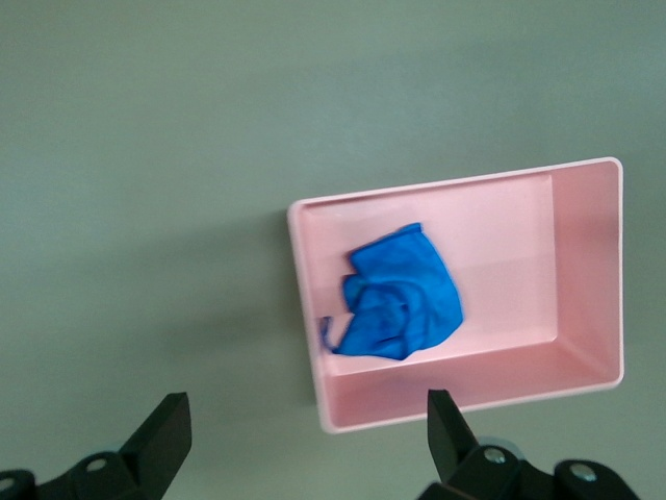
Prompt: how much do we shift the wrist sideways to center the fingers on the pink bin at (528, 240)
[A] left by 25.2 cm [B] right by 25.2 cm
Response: [B] right by 25.2 cm

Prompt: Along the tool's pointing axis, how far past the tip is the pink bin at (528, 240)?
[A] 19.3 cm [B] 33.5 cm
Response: [B] 33.5 cm

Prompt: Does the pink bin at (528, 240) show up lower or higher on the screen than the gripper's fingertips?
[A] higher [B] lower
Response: [A] higher

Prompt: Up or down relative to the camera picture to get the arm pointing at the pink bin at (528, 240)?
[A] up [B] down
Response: [A] up

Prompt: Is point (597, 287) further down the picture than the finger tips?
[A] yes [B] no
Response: [B] no

